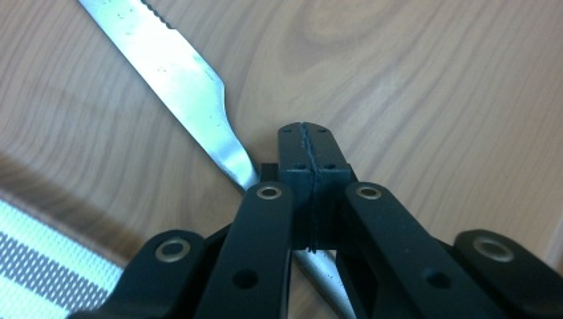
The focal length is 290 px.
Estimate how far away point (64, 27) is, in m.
0.100
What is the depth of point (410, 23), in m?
0.124
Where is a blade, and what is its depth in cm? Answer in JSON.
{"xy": [173, 68], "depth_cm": 10.5}
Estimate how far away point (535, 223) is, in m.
0.127
